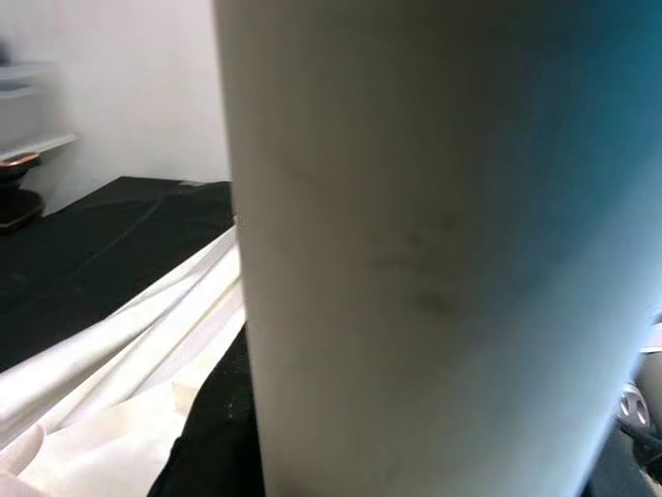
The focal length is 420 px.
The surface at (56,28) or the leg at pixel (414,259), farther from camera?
the surface at (56,28)
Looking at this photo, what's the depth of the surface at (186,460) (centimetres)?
6.2 centimetres
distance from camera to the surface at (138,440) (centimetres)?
29.0 centimetres
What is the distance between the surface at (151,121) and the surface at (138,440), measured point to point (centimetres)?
71.3 centimetres
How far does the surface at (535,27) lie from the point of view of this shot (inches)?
1.5 inches
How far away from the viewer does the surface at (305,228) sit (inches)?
2.0 inches
